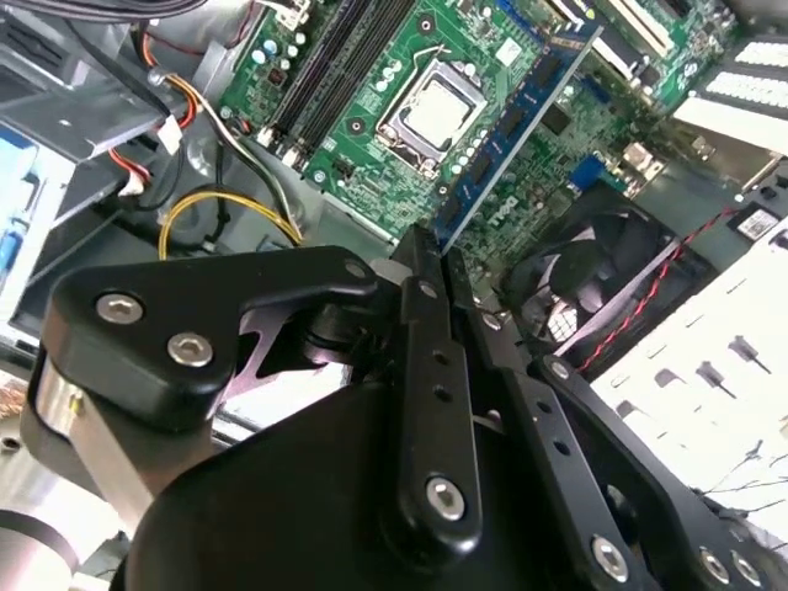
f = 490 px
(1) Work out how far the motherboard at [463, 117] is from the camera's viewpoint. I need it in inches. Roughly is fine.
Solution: 13 in
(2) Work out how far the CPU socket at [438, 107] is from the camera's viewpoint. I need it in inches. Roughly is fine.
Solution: 12 in
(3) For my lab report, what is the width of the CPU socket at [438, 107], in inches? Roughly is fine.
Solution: 2 in
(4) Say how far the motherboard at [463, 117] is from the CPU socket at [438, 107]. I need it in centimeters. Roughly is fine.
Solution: 2 cm
